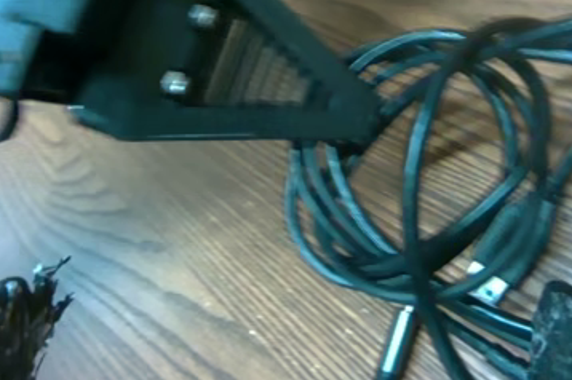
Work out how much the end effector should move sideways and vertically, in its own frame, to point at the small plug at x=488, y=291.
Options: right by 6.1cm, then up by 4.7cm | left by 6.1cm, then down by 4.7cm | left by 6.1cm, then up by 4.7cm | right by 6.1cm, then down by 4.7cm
right by 6.1cm, then down by 4.7cm
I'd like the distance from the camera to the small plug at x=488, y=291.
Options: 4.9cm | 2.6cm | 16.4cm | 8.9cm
16.4cm
